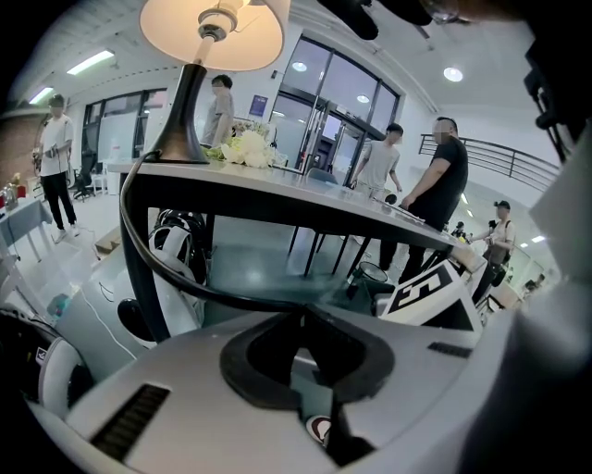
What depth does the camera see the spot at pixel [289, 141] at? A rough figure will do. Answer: 2.9 meters.
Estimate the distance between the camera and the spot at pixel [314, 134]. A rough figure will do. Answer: 2.7 meters.
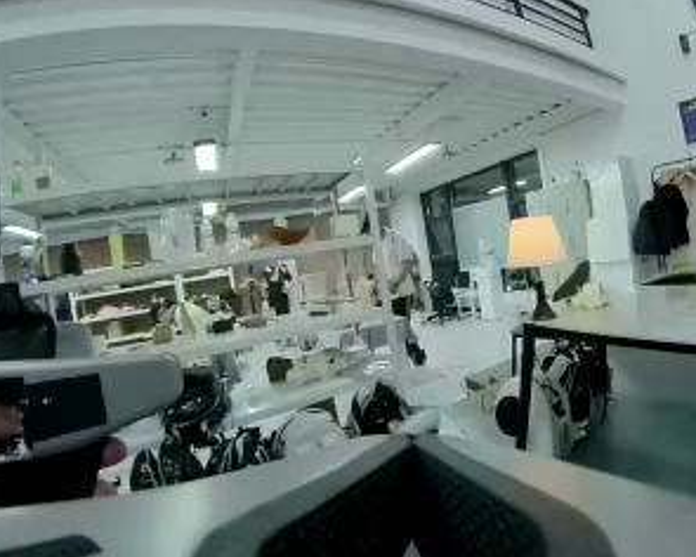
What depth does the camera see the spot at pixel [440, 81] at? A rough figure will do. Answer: 3.0 meters.
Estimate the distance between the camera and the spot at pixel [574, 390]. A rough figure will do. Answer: 1.4 meters.
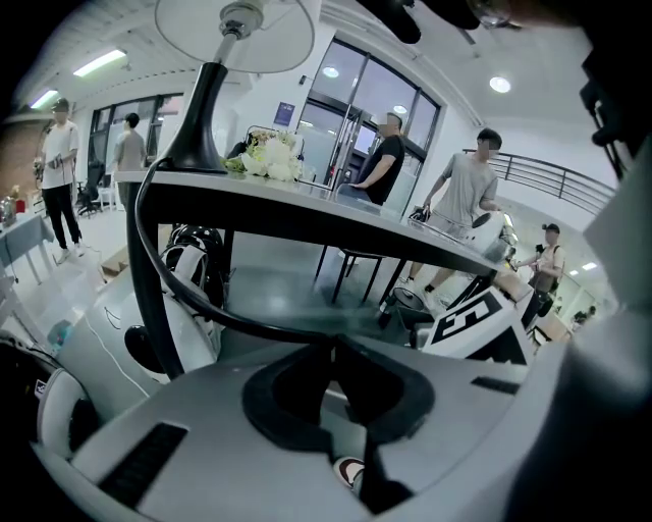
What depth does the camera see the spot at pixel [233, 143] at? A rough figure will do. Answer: 2.1 meters.
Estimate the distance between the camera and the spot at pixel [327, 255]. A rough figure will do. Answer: 1.8 meters.
